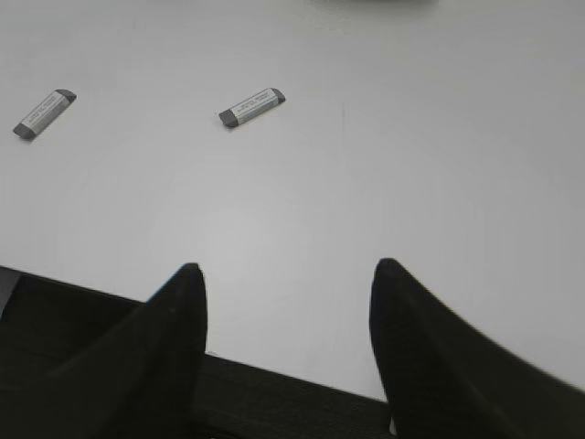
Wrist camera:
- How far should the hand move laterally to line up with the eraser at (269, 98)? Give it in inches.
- My estimate is 0.5 in to the left.
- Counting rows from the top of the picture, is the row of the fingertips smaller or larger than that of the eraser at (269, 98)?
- The row number is larger for the fingertips.
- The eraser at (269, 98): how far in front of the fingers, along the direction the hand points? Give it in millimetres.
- Looks like 317 mm.
